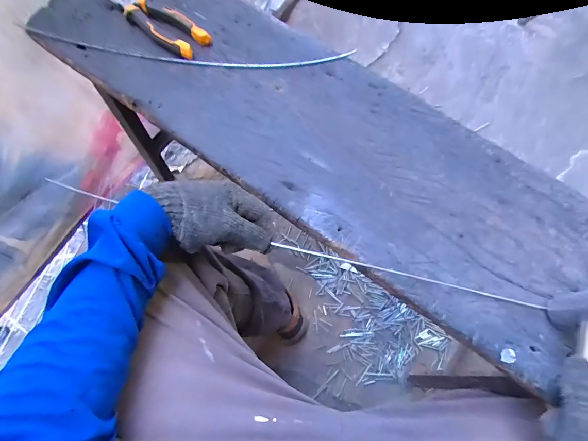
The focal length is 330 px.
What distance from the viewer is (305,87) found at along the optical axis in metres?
0.477

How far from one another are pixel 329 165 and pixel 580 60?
1.010 meters

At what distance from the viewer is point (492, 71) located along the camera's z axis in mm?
942

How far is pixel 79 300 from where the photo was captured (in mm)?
270

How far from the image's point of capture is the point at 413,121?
45.6 centimetres

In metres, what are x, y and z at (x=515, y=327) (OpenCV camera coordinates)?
(0.258, 0.125, 0.380)

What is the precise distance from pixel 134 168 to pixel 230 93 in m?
0.514

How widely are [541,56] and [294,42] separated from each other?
0.875 metres

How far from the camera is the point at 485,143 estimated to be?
1.479ft

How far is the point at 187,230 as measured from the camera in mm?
321

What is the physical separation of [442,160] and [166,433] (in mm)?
439

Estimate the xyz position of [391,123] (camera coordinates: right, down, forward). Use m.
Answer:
(0.135, -0.134, 0.456)

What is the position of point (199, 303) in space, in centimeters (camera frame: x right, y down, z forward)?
(-10.3, 9.0, 36.5)

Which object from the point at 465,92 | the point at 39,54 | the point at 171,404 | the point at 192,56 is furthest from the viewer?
the point at 465,92

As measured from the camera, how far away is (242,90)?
1.546 feet

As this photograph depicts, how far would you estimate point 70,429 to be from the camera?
0.800 ft

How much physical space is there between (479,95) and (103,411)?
3.507 feet

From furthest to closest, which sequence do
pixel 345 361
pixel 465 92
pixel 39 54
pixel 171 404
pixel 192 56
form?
pixel 465 92, pixel 345 361, pixel 39 54, pixel 192 56, pixel 171 404

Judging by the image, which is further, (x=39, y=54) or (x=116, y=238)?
(x=39, y=54)

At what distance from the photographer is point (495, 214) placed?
41.4 centimetres

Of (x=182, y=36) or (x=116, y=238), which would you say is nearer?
(x=116, y=238)

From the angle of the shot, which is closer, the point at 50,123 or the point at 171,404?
the point at 171,404

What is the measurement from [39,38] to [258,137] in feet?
1.265
